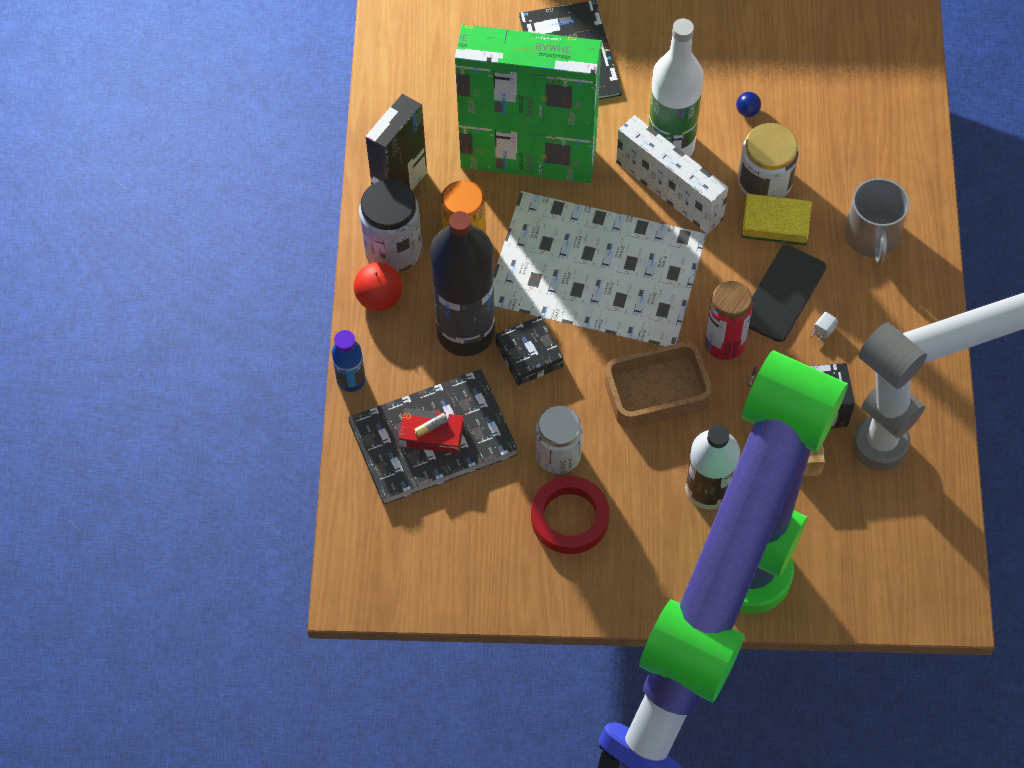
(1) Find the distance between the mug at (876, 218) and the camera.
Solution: 3.21m
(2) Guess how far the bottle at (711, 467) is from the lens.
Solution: 2.88m
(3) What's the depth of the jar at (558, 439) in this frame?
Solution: 2.93m
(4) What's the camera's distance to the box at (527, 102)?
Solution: 3.08m
